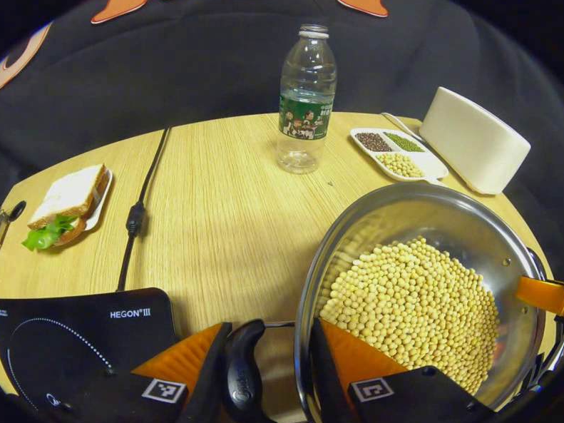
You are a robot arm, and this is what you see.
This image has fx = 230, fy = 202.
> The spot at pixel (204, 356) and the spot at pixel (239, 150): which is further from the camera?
spot at pixel (239, 150)
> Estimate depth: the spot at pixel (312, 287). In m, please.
0.115
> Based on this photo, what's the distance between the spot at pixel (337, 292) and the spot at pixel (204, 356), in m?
0.113
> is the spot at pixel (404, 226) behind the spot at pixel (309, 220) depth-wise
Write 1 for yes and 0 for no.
0
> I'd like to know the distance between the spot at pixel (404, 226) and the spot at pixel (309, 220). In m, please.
0.095
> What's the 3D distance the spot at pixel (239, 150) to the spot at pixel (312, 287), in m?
0.259
